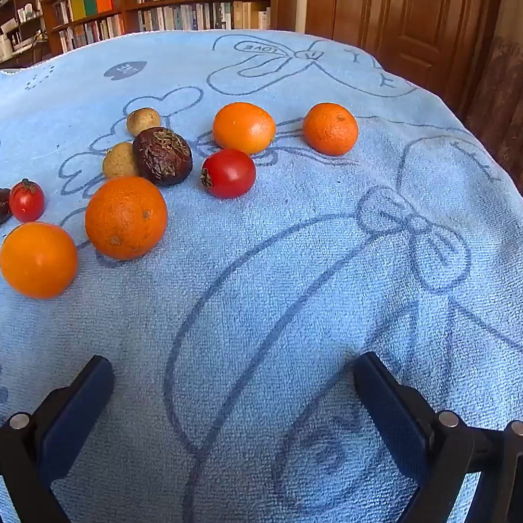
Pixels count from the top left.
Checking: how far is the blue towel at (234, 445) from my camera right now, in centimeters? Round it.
It's roughly 9 cm from the lens.
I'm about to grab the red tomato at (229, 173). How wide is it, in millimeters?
Just about 29 mm.
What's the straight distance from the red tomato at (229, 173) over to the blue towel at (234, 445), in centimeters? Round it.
approx 13 cm
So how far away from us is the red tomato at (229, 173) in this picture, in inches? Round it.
About 6 in from the camera.
